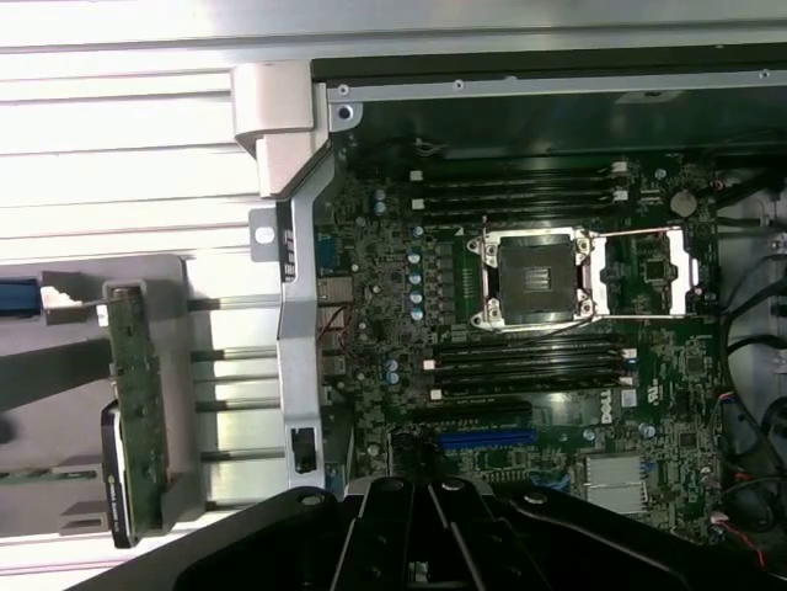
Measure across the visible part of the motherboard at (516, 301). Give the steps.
True size ≈ 24.3 cm
Endpoints: (515, 160), (519, 483)
Size in the image = √((519 − 515)² + (483 − 160)²) = 323 px
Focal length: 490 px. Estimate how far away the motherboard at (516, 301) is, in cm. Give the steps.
Distance = focal length × true size / size in the image = 490 × 24.3 / 323 = 36.9 cm
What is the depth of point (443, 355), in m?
0.357
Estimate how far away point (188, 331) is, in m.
0.374
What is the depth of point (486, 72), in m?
0.209
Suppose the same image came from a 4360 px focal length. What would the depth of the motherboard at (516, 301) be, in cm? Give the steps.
Distance = focal length × true size / size in the image = 4360 × 24.3 / 323 = 328.0 cm
